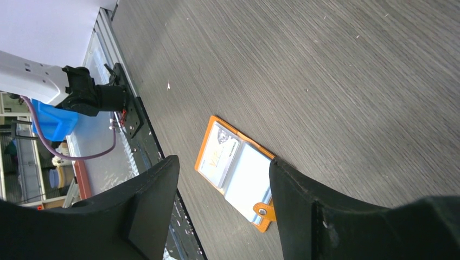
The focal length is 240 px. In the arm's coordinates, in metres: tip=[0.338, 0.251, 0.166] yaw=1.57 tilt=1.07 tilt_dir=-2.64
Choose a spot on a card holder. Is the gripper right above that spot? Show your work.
Card holder: pixel (236, 173)
Going straight down, the gripper lands at: (314, 149)
Offset right in the picture ≈ -0.109 m
Offset up in the picture ≈ -0.039 m
Picture right, in the arm's axes = (cos(yaw), sin(yaw)) = (cos(1.57), sin(1.57)) = (0.001, 1.000)
Picture up, in the arm's axes = (-sin(yaw), cos(yaw)) = (-1.000, 0.001)
Move = offset right × picture right + offset up × picture up = -0.109 × (0.001, 1.000) + (-0.039) × (-1.000, 0.001) = (0.039, -0.109) m
New position = tip + move = (0.338, 0.251) + (0.039, -0.109) = (0.377, 0.142) m
Length of the move = √(0.039² + (-0.109)²) = 0.116 m
Lined up (within 0.02 m)? 0.116 ≥ 0.02, so no
